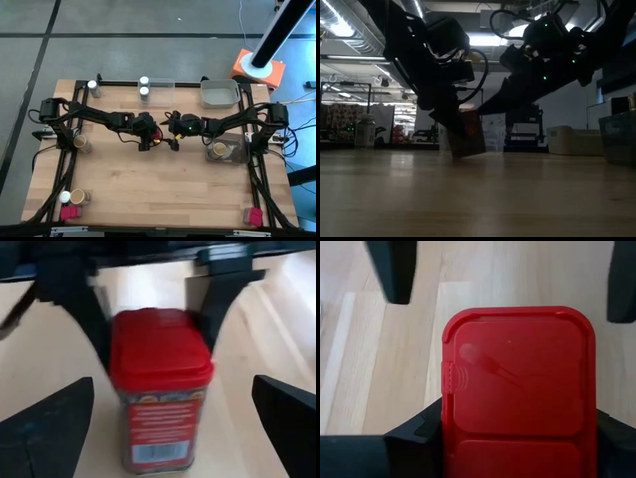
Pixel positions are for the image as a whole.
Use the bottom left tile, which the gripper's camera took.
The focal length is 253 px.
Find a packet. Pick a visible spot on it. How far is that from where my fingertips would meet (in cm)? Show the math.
Where the fingertips would meet: pixel (171, 393), depth ≈ 10.9 cm
Packet: pixel (159, 391), depth ≈ 11.4 cm
Forward = object depth - fingertip depth = 11.4 - 10.9 = 0.5 cm
Right of the fingertips ≈ -0.5 cm
Down from the fingertips ≈ 0.0 cm
Total distance = √(forward² + right² + down²) = √(0.5² + (-0.5)² + 0.0²) = 0.7 cm
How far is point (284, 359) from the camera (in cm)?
24.6
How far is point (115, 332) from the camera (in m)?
0.14
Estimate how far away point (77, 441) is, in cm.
9.0
